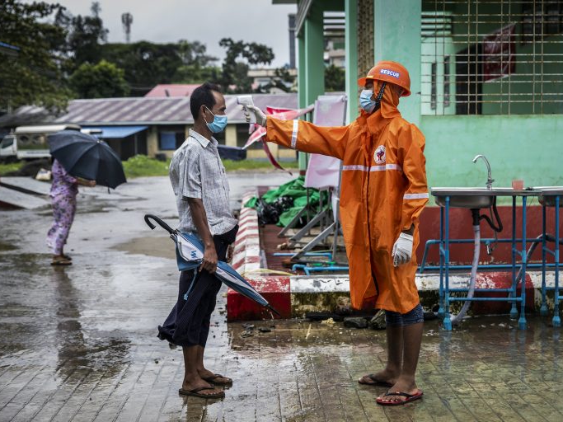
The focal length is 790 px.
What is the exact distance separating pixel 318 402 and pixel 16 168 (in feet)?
121

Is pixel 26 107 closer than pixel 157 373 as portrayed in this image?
No

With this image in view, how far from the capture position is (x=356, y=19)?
10908 mm

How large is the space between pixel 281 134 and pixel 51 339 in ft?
9.49

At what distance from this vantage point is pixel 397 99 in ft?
17.1

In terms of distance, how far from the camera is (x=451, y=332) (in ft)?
22.0

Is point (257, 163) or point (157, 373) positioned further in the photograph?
point (257, 163)

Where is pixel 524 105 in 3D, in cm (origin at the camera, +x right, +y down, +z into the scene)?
(376, -164, 1222)

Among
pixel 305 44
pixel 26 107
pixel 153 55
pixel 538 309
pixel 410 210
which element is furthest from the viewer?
pixel 153 55

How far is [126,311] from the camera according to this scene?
790cm

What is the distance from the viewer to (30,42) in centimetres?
3077

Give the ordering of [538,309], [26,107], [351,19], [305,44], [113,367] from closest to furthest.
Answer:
1. [113,367]
2. [538,309]
3. [351,19]
4. [305,44]
5. [26,107]

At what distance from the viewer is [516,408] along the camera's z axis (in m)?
4.69

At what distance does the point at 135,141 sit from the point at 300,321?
4543 centimetres

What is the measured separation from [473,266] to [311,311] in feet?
4.99

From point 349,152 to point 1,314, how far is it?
4.29 meters

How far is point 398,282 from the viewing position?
196 inches

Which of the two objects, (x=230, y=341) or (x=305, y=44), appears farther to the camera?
(x=305, y=44)

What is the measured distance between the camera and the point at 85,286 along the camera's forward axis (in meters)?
9.30

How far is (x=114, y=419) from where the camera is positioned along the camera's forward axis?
15.2ft

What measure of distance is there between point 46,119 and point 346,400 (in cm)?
4949

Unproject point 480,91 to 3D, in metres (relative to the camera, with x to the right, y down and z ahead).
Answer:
(3.62, -2.17, 14.39)

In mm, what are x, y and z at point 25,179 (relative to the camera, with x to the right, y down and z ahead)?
(-8943, -1111, 27888)
